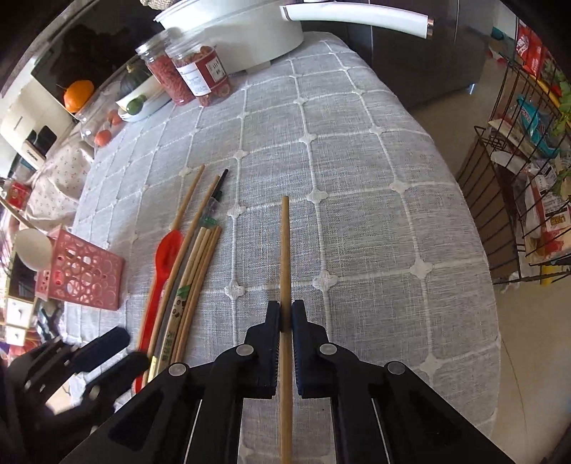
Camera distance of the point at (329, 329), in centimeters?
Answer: 14.2 cm from the camera.
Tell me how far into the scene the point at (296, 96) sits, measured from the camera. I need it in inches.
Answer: It's roughly 8.7 in from the lens.
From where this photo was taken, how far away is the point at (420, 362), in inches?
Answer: It's roughly 4.6 in from the lens.
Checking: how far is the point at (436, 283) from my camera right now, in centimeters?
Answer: It's 13.0 cm away.
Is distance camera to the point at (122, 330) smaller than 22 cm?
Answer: yes
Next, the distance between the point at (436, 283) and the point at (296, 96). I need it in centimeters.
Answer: Close to 24.9 cm.
